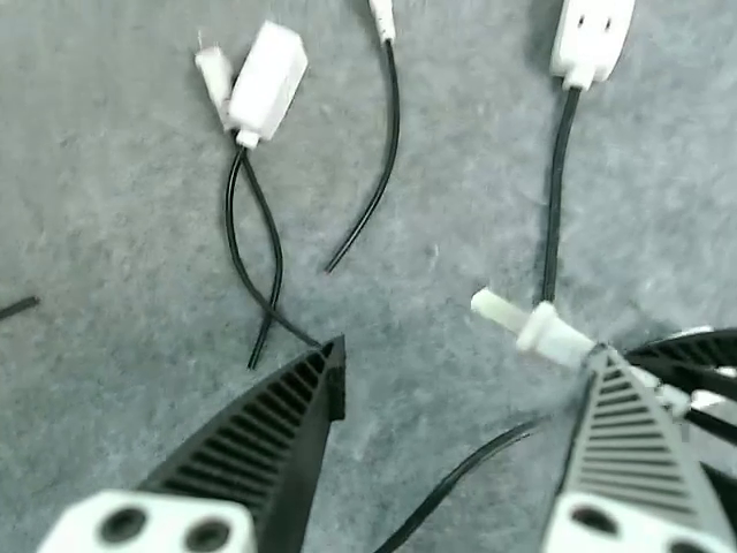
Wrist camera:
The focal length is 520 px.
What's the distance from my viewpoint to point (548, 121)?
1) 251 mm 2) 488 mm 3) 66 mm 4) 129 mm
1) 251 mm
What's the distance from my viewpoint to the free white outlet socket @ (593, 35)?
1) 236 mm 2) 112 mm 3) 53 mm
1) 236 mm
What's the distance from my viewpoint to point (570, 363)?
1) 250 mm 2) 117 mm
2) 117 mm
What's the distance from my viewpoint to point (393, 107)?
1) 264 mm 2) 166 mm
1) 264 mm
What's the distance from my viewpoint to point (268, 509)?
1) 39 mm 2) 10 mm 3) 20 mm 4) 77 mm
4) 77 mm
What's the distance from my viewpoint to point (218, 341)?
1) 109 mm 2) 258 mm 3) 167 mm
2) 258 mm
